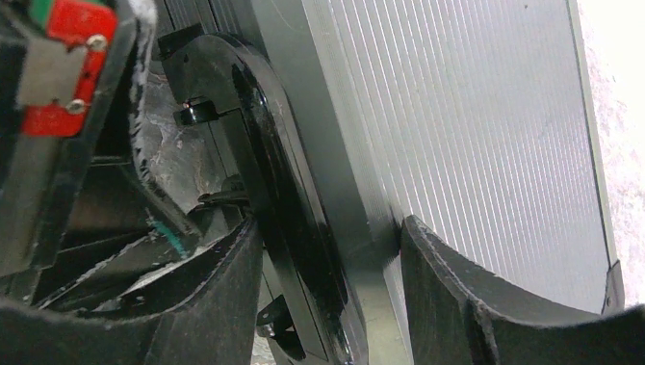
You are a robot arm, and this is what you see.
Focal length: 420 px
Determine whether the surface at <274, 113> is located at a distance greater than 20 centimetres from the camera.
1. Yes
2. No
2.
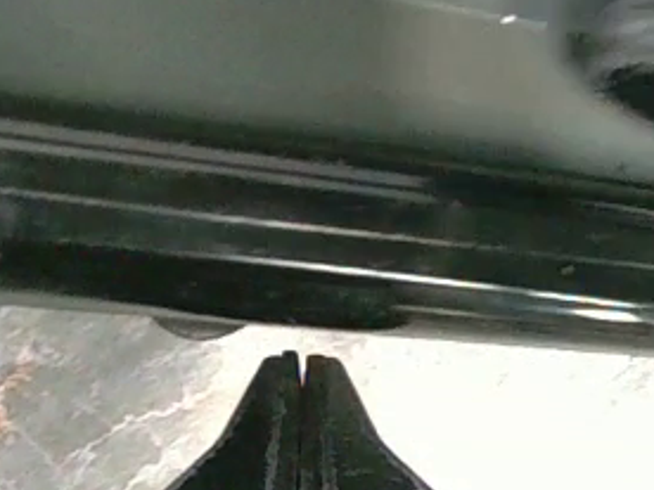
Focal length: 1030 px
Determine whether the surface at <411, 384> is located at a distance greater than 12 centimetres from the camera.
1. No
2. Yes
2.
